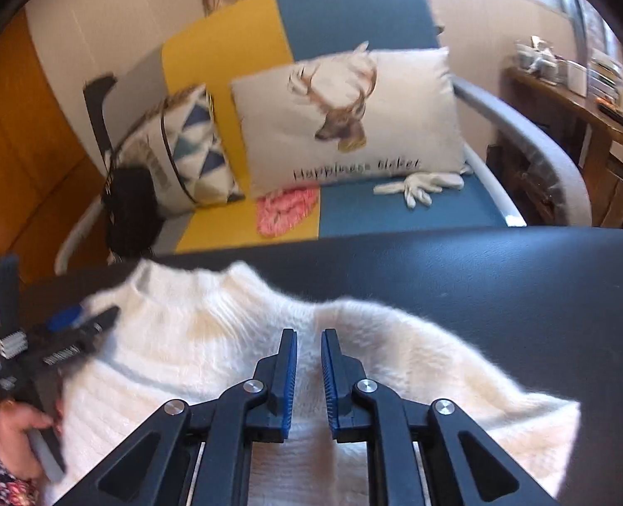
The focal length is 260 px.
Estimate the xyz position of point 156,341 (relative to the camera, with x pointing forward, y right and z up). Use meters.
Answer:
(0.151, -0.111, -0.062)

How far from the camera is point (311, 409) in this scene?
0.105 meters

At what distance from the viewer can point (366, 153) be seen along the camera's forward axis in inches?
18.98

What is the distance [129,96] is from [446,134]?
0.917 m

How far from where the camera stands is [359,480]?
0.248ft

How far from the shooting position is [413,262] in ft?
0.526

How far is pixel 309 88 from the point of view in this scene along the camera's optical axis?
0.439 meters

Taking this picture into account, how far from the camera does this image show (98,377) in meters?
0.130

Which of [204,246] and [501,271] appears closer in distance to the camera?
[501,271]

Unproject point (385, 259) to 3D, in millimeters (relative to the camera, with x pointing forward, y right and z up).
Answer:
(167, 49, -4)

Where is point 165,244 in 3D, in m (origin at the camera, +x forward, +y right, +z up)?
(0.610, -0.391, 0.027)

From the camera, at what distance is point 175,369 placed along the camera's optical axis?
13.5cm

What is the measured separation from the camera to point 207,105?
512 millimetres

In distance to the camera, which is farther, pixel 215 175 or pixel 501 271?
pixel 215 175

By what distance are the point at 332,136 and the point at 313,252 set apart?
367 mm

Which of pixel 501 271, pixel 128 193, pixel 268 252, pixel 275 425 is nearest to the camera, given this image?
pixel 275 425

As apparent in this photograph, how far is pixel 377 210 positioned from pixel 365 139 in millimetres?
144

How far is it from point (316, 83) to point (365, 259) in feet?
1.424

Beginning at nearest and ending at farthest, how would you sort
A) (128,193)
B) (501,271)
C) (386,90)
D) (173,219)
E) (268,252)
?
1. (501,271)
2. (268,252)
3. (386,90)
4. (128,193)
5. (173,219)

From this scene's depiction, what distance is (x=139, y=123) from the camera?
554 mm

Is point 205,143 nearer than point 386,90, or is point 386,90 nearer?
point 386,90

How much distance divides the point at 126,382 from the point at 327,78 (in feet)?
1.834

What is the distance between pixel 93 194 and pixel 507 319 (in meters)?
1.639
